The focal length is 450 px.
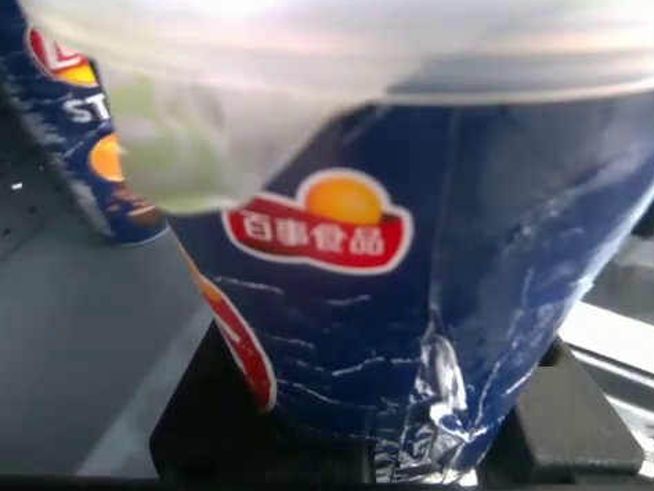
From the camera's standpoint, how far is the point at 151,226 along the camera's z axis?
0.348 metres

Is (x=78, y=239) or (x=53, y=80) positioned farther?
(x=78, y=239)

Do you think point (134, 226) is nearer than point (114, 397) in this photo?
No

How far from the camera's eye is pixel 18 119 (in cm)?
31.3

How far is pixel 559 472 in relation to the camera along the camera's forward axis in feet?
0.208

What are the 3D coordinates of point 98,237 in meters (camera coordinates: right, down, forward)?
(-0.176, -0.006, 0.352)

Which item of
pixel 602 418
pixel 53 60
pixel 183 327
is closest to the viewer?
pixel 602 418

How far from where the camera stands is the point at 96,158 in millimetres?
298

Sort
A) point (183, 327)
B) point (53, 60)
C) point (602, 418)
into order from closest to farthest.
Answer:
1. point (602, 418)
2. point (53, 60)
3. point (183, 327)

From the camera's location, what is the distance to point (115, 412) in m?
0.275

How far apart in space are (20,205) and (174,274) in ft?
0.409

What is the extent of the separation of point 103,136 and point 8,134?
79 millimetres

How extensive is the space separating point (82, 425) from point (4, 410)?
0.050 m

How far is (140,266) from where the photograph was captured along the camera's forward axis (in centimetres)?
33.9

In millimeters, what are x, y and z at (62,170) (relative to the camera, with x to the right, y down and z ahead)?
(-179, -51, 311)

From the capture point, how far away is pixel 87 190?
318mm

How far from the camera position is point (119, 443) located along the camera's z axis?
0.265 m

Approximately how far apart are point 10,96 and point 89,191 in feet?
0.237

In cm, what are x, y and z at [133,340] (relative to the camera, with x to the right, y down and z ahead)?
(-12.9, 6.4, 30.4)

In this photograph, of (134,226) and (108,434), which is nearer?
(108,434)

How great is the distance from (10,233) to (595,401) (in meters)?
0.383

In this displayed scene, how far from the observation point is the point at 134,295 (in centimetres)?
32.4

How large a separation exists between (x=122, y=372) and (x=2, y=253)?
0.139 meters
